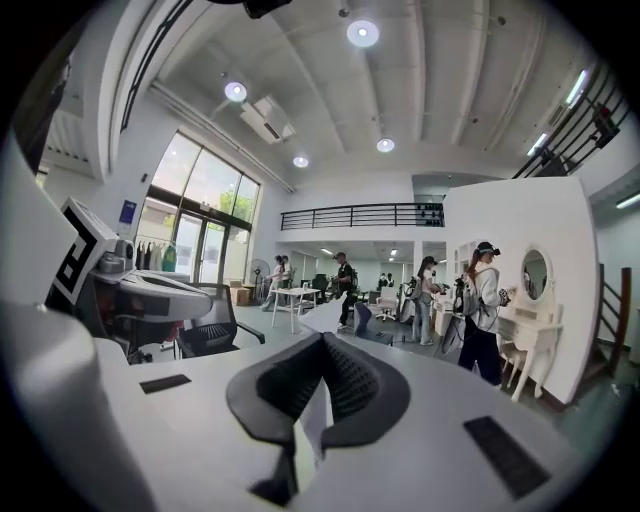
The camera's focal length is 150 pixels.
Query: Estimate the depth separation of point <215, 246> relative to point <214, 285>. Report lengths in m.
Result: 3.08 metres
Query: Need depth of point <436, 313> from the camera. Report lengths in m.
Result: 3.06 metres
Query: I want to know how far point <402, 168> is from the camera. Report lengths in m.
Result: 4.99 metres
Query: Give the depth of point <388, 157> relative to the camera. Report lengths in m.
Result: 5.20 metres
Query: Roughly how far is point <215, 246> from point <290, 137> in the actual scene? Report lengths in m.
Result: 4.88 metres
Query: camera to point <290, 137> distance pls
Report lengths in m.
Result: 4.91 metres
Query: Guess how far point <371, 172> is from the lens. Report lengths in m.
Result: 5.43 metres
